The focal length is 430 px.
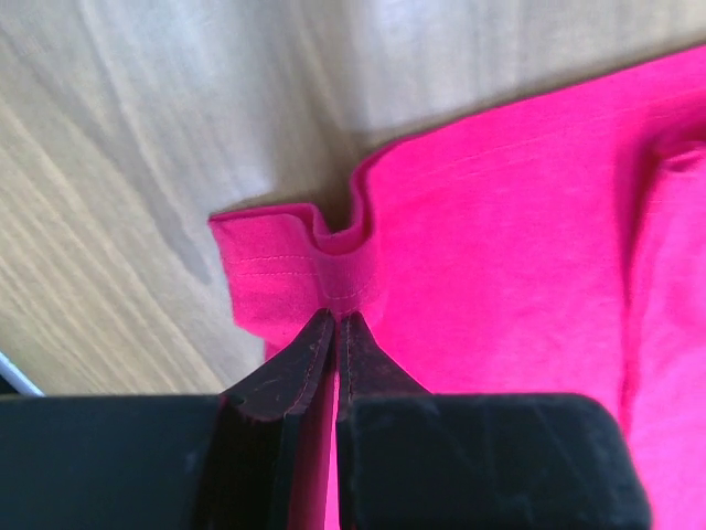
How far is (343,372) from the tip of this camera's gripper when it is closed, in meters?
0.059

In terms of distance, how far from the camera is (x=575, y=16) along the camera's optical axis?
0.425 feet

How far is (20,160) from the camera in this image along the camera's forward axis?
14.1 centimetres

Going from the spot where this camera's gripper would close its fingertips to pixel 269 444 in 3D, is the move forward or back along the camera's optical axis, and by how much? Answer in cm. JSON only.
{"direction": "back", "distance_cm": 10.3}

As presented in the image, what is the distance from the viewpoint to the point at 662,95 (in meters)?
0.143

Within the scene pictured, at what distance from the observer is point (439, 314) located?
0.191 metres

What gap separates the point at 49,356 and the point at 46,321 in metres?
0.020

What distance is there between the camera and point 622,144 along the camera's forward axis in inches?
6.02

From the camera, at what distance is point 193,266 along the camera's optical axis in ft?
0.553

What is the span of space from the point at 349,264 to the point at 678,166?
0.124 m

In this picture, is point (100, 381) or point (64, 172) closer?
point (64, 172)

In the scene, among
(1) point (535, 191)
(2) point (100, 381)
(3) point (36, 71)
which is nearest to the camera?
(3) point (36, 71)

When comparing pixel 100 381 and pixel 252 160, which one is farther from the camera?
pixel 100 381

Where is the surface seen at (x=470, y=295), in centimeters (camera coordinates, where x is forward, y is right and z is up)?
(18.7, 4.9, -1.0)

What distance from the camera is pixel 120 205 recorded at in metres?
0.152

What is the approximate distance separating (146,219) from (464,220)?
11.9cm

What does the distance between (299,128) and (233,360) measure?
11.1cm

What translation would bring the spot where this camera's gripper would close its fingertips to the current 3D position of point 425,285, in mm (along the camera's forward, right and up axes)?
(33, 35, 10)

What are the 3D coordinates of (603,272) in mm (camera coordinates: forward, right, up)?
(184, 106, 0)

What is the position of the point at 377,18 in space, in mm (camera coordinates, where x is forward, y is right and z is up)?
(126, 6, 74)

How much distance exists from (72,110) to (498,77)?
5.33 inches

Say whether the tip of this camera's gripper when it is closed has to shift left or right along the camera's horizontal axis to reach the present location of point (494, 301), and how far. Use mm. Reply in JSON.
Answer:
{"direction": "right", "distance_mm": 67}

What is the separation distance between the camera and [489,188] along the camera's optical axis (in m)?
0.159

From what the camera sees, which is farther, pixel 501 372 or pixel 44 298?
pixel 501 372

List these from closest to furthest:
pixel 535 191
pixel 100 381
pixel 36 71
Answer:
1. pixel 36 71
2. pixel 535 191
3. pixel 100 381

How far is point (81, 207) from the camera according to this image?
152mm

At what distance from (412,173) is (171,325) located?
11.8cm
